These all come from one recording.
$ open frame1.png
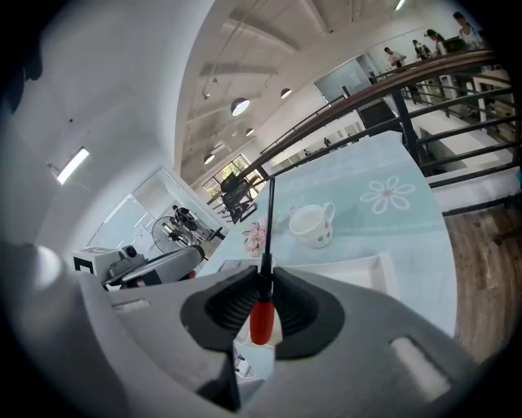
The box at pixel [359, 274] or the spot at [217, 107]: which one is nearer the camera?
the box at pixel [359, 274]
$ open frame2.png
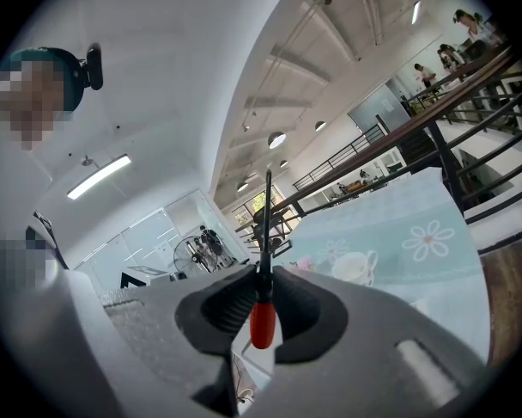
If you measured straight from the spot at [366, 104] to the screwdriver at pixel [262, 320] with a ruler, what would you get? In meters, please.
6.71 m
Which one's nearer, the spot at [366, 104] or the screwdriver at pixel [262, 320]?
the screwdriver at pixel [262, 320]
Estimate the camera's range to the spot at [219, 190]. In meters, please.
5.59 m
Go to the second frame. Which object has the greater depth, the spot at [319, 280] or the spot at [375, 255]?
the spot at [375, 255]
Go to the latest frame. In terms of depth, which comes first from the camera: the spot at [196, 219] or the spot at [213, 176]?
the spot at [213, 176]
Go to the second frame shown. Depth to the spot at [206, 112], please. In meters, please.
1.59 m
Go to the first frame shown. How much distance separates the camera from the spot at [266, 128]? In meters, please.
5.87 m
